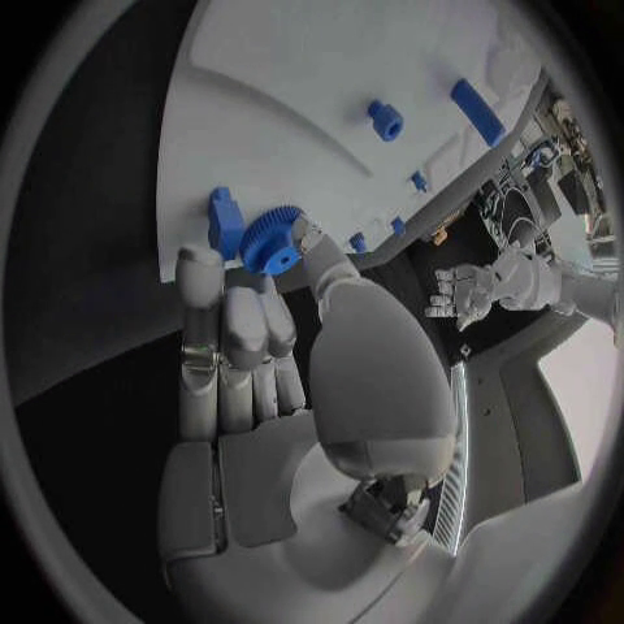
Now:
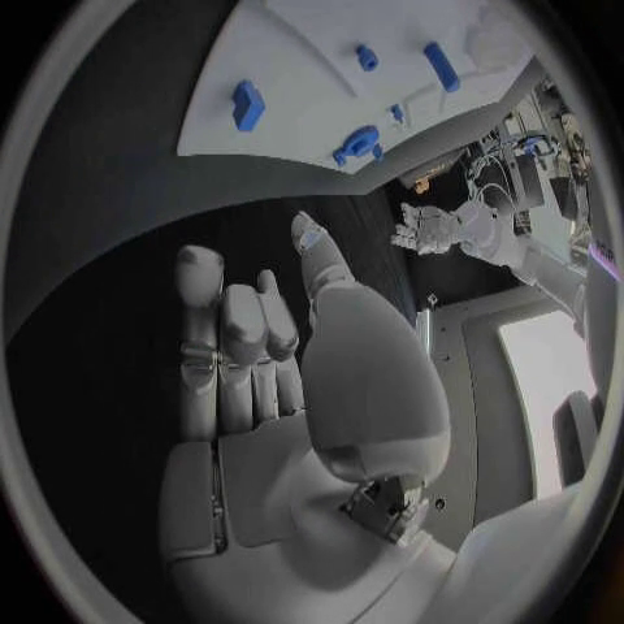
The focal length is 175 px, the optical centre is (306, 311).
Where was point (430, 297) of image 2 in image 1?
[463, 348]
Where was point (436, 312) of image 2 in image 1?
[470, 364]
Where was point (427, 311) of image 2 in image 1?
[460, 364]
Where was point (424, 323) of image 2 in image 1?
[459, 377]
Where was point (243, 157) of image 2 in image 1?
hidden
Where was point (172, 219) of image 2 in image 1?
[176, 328]
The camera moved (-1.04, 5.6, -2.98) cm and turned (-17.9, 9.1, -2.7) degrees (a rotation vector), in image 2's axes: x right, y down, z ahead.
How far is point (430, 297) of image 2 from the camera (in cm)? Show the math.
Match in image 1: (463, 348)
Lens distortion: too large to triangulate
Estimated depth ≈ 260.0 cm
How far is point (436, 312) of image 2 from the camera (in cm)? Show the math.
Match in image 1: (470, 364)
Lens distortion: too large to triangulate
Estimated depth ≈ 250.3 cm
